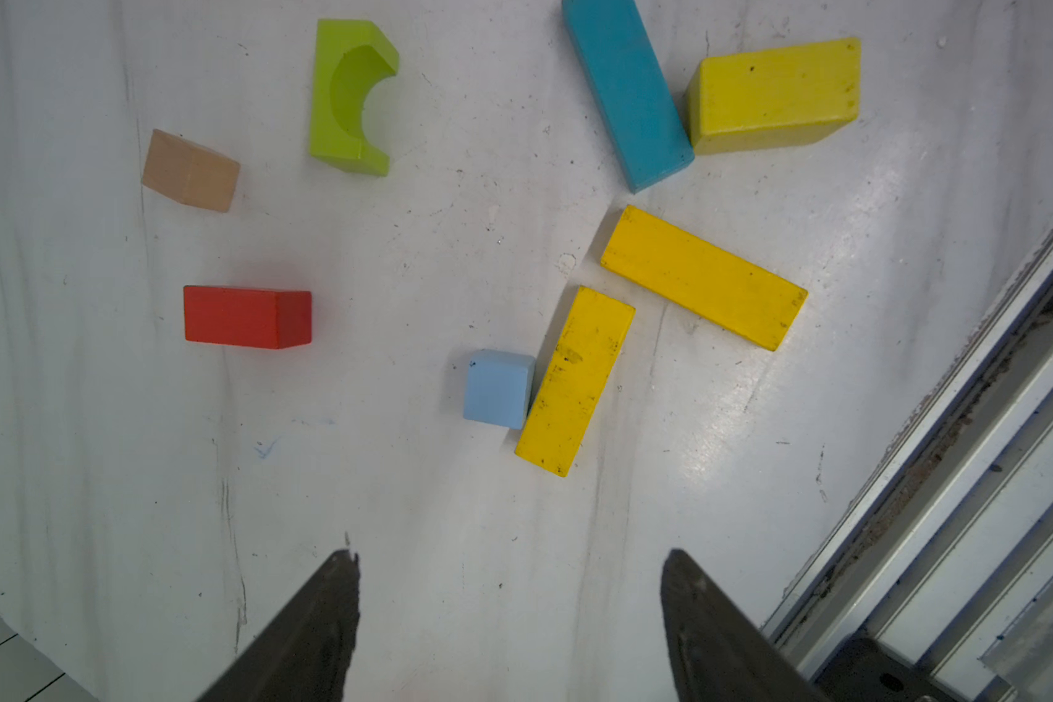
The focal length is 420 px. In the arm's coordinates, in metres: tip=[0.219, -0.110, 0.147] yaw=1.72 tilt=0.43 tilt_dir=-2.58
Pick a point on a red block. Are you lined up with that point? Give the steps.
Red block: at (241, 317)
Where the gripper would land: (540, 416)
Error right in the image ~ -0.158 m
Error up in the image ~ 0.048 m
Image right, in the arm's axes = (cos(yaw), sin(yaw)) = (cos(1.72), sin(1.72)) = (-0.149, 0.989)
Image up, in the arm's axes = (-sin(yaw), cos(yaw)) = (-0.989, -0.149)
Move = error right * image right + error up * image up = -0.158 * (-0.149, 0.989) + 0.048 * (-0.989, -0.149) = (-0.024, -0.163) m
Goal = tip + move = (0.219, -0.110) + (-0.024, -0.163) = (0.195, -0.273) m
Distance to move = sqrt((-0.024)**2 + (-0.163)**2) = 0.165 m
Lined up (within 0.02 m)? 0.165 >= 0.02, so no
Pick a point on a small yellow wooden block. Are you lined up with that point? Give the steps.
Small yellow wooden block: at (584, 355)
Where the gripper would land: (540, 416)
Error right in the image ~ 0.023 m
Error up in the image ~ 0.030 m
Image right, in the arm's axes = (cos(yaw), sin(yaw)) = (cos(1.72), sin(1.72)) = (-0.149, 0.989)
Image up, in the arm's axes = (-sin(yaw), cos(yaw)) = (-0.989, -0.149)
Move = error right * image right + error up * image up = 0.023 * (-0.149, 0.989) + 0.030 * (-0.989, -0.149) = (-0.033, 0.018) m
Goal = tip + move = (0.219, -0.110) + (-0.033, 0.018) = (0.186, -0.092) m
Distance to move = sqrt((-0.033)**2 + 0.018**2) = 0.038 m
Lined up (within 0.02 m)? 0.038 >= 0.02, so no
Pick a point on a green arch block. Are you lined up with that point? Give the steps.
Green arch block: at (357, 59)
Where the gripper would land: (540, 416)
Error right in the image ~ -0.089 m
Error up in the image ~ 0.167 m
Image right, in the arm's axes = (cos(yaw), sin(yaw)) = (cos(1.72), sin(1.72)) = (-0.149, 0.989)
Image up, in the arm's axes = (-sin(yaw), cos(yaw)) = (-0.989, -0.149)
Move = error right * image right + error up * image up = -0.089 * (-0.149, 0.989) + 0.167 * (-0.989, -0.149) = (-0.152, -0.113) m
Goal = tip + move = (0.219, -0.110) + (-0.152, -0.113) = (0.067, -0.223) m
Distance to move = sqrt((-0.152)**2 + (-0.113)**2) = 0.189 m
Lined up (within 0.02 m)? 0.189 >= 0.02, so no
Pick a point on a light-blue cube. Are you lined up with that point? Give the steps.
Light-blue cube: at (497, 371)
Where the gripper would land: (540, 416)
Error right in the image ~ -0.019 m
Error up in the image ~ 0.024 m
Image right, in the arm's axes = (cos(yaw), sin(yaw)) = (cos(1.72), sin(1.72)) = (-0.149, 0.989)
Image up, in the arm's axes = (-sin(yaw), cos(yaw)) = (-0.989, -0.149)
Move = error right * image right + error up * image up = -0.019 * (-0.149, 0.989) + 0.024 * (-0.989, -0.149) = (-0.021, -0.022) m
Goal = tip + move = (0.219, -0.110) + (-0.021, -0.022) = (0.198, -0.132) m
Distance to move = sqrt((-0.021)**2 + (-0.022)**2) = 0.030 m
Lined up (within 0.02 m)? 0.030 >= 0.02, so no
